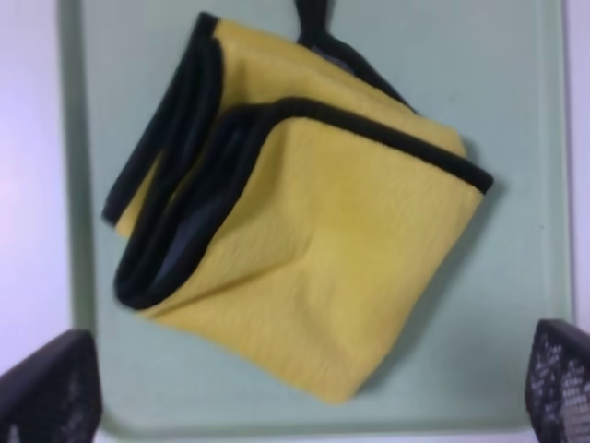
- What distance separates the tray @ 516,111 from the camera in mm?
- approx. 309 mm
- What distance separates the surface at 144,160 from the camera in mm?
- approx. 277 mm
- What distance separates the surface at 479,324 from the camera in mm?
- approx. 310 mm
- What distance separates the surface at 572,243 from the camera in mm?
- approx. 313 mm
